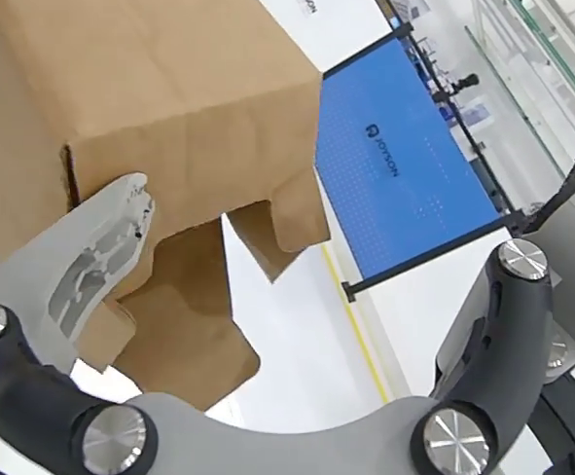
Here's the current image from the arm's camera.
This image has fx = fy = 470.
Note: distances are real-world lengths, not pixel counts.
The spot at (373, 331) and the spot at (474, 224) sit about 0.8 metres from each other.
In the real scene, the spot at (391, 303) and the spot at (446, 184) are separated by 0.7 metres, point to point.
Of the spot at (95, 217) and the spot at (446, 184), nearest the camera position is the spot at (95, 217).
